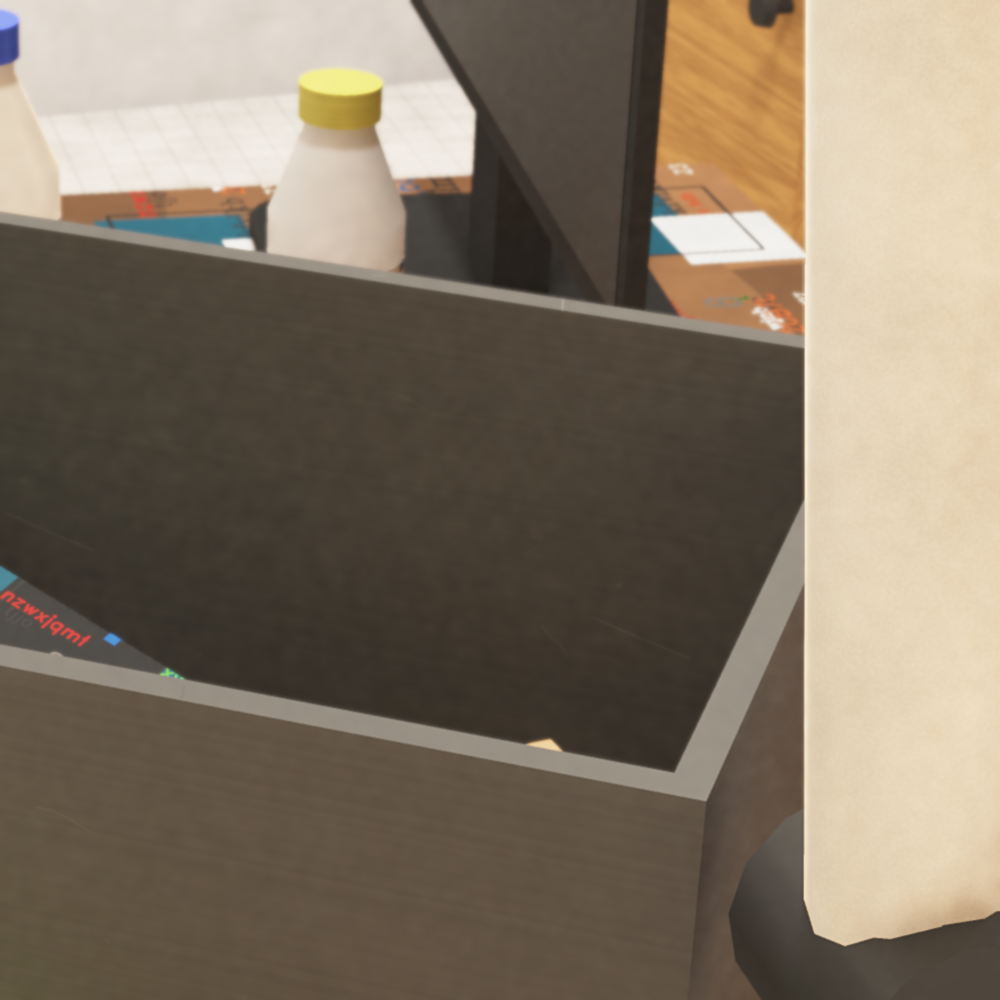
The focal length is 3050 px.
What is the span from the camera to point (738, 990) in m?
0.73

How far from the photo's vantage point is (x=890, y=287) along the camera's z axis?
51.7 centimetres

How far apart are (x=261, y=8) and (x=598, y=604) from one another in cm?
264.1

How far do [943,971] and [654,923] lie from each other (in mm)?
95

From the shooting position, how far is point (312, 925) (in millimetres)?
675

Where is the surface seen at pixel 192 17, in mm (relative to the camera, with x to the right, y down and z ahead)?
(-347, -544, 3437)

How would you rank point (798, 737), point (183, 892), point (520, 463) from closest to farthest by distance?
point (183, 892), point (798, 737), point (520, 463)

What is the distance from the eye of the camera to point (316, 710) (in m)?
0.66

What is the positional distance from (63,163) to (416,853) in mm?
2691

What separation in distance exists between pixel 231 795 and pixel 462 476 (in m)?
0.26

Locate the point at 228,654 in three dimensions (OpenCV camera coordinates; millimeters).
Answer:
(-85, 48, 955)

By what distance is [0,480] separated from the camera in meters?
0.95

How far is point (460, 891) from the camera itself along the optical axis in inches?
25.98

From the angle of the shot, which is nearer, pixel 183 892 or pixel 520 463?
pixel 183 892

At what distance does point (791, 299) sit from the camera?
136.1cm

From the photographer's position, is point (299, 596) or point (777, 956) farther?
point (299, 596)

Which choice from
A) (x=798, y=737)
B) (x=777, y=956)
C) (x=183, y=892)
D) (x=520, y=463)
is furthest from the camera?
(x=520, y=463)

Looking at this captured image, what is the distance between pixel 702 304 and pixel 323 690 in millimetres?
449

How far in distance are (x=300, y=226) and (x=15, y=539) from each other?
0.610 feet

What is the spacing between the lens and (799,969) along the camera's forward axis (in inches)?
23.36

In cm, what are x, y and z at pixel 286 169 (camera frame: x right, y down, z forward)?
(-7.7, -11.9, 109.6)

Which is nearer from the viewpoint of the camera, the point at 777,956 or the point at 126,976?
the point at 777,956

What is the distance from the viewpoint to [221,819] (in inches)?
26.38
